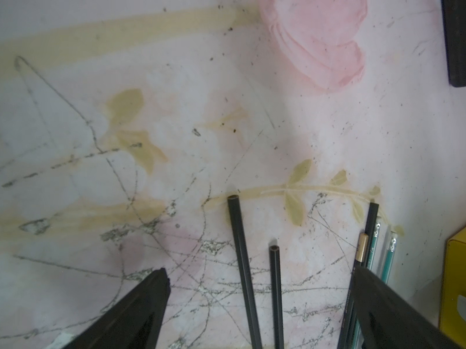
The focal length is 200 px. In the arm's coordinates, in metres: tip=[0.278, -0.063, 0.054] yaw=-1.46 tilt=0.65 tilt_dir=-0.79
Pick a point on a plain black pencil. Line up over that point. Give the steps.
Plain black pencil: at (234, 206)
Spot straight below the gripper: (231, 248)
Error right in the picture ~ 0.001 m
Error up in the picture ~ 0.027 m
Picture right, in the arm's axes = (cos(yaw), sin(yaw)) = (cos(-1.46), sin(-1.46)) = (0.111, -0.994)
Picture up, in the arm's axes = (-sin(yaw), cos(yaw)) = (0.994, 0.111)
Move = error right * picture right + error up * picture up = 0.001 * (0.111, -0.994) + 0.027 * (0.994, 0.111) = (0.027, 0.002) m
Target = tip + move = (0.278, -0.063) + (0.027, 0.002) = (0.305, -0.061) m
Distance to move = sqrt(0.027**2 + 0.002**2) = 0.027 m
Already lined up (within 0.02 m)? 0.027 >= 0.02, so no
